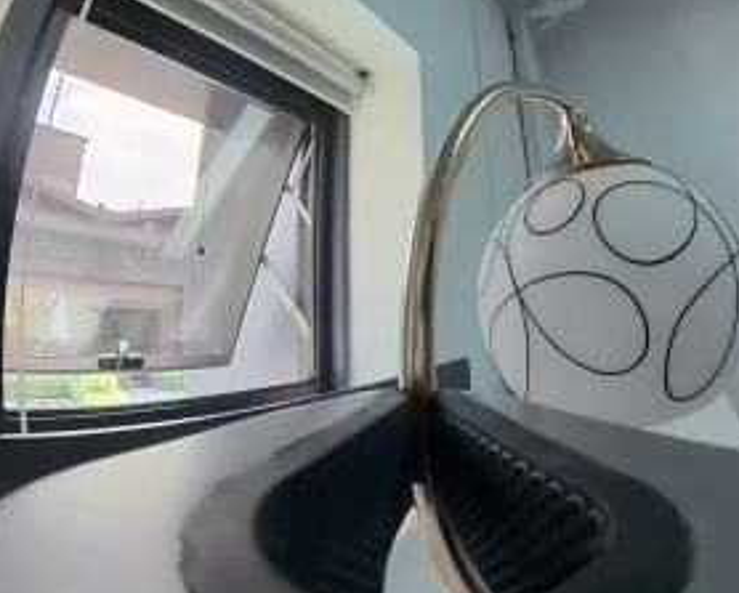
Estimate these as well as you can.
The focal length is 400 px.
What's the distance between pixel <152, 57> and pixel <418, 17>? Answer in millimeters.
689
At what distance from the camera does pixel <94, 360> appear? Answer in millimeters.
863
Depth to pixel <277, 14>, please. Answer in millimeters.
726
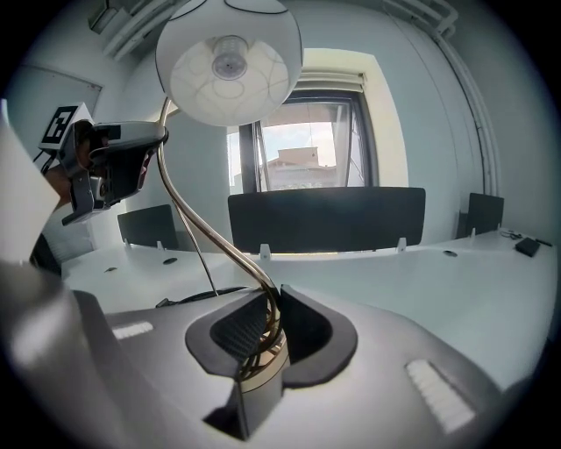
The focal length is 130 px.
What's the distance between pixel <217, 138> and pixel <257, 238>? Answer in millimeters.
591
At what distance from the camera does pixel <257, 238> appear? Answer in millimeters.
490
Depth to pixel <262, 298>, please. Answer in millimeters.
91
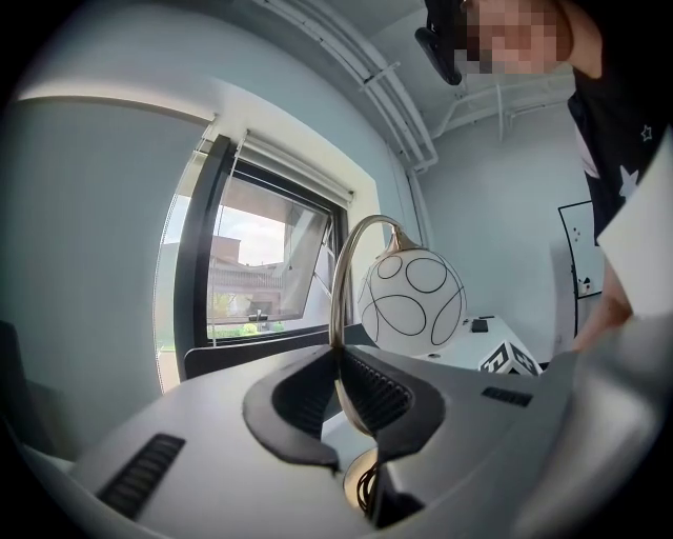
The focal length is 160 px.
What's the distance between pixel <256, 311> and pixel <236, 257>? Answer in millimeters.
323
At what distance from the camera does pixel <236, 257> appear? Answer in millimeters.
631
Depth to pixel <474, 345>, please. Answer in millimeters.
674
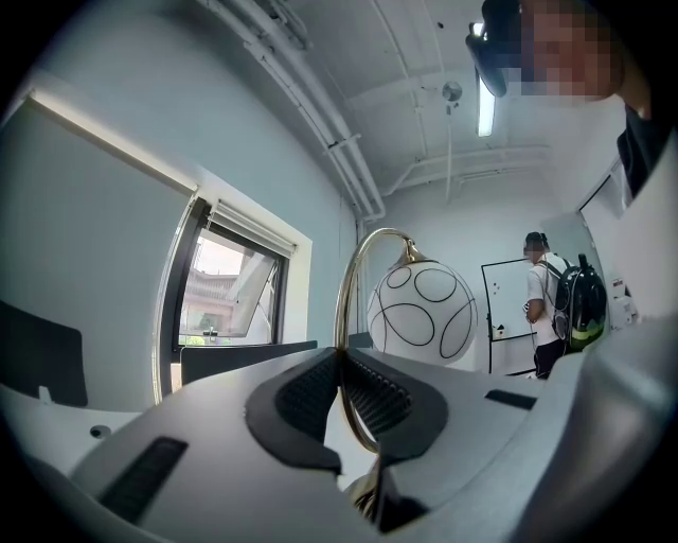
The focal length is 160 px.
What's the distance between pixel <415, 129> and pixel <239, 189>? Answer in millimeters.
2456
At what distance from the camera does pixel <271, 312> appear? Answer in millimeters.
1183
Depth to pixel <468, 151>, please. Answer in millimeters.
1742
